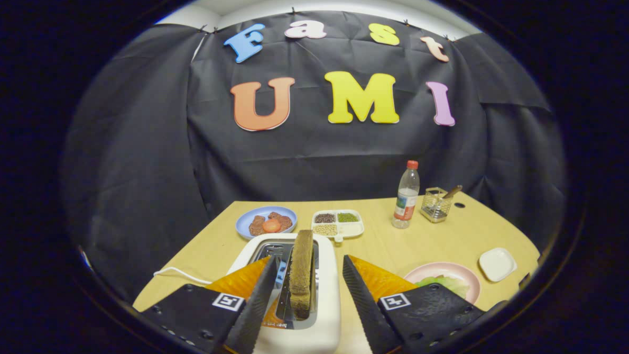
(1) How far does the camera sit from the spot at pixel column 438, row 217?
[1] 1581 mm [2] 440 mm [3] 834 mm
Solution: 2
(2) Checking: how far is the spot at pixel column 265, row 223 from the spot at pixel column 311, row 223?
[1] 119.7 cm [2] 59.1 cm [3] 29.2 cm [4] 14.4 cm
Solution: 4
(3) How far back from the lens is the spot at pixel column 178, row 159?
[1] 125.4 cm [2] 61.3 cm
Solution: 2
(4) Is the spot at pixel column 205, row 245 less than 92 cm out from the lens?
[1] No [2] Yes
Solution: 2
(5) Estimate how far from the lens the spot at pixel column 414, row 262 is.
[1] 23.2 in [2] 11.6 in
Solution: 2
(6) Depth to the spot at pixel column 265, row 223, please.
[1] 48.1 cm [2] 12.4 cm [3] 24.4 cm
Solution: 1
